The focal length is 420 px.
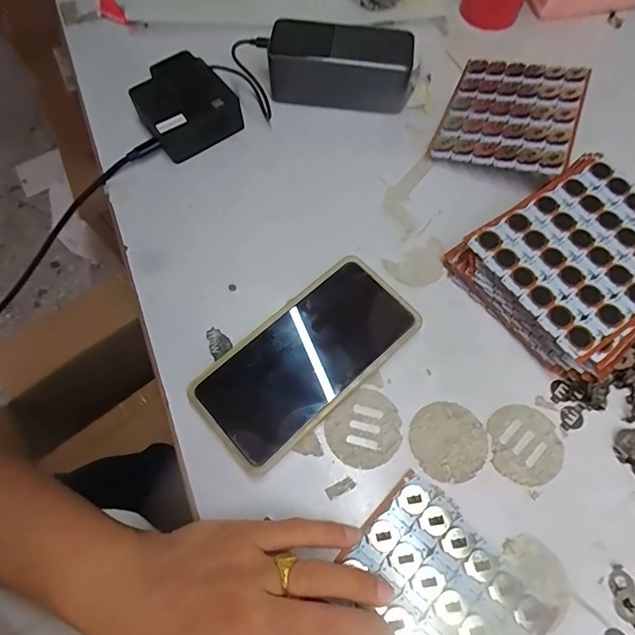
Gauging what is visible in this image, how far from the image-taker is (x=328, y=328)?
0.319 meters

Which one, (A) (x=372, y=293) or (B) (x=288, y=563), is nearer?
(B) (x=288, y=563)

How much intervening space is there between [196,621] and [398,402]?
18.0 centimetres

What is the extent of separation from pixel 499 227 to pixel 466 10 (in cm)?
30.2

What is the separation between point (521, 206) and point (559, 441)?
17.8cm

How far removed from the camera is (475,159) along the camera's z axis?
0.375m

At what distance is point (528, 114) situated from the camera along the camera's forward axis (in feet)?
1.278

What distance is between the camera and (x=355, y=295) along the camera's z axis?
12.83 inches

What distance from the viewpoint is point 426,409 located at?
1.010 feet

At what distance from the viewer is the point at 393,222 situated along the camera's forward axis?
1.212ft

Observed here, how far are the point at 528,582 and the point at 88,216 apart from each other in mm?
900

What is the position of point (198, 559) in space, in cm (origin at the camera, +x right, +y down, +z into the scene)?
(-7.0, 14.2, 24.7)

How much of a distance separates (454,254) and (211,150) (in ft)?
0.797

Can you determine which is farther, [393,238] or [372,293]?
[393,238]

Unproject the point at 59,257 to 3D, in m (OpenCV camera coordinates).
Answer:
(-0.779, -0.181, 1.271)

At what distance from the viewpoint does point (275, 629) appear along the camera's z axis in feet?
0.728

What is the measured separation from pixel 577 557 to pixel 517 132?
0.341m

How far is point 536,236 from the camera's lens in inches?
12.51

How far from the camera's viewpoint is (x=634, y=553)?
0.892 feet

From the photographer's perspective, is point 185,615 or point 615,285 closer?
point 185,615

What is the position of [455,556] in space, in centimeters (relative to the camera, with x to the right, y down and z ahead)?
(8.7, 15.0, 26.5)

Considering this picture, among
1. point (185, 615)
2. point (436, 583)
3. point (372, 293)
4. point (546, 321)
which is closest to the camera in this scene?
point (185, 615)

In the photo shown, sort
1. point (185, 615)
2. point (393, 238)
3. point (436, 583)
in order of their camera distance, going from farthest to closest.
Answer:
1. point (393, 238)
2. point (436, 583)
3. point (185, 615)
